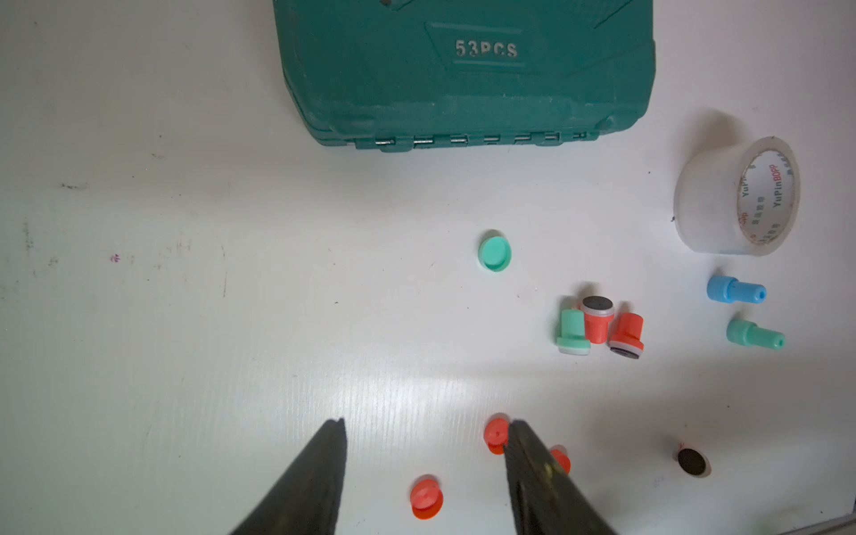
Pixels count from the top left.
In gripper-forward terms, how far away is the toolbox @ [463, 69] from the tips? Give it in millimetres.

137 millimetres.

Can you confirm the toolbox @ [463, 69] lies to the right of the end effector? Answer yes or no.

Yes.

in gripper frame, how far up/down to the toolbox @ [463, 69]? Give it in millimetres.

Up: 105 millimetres.

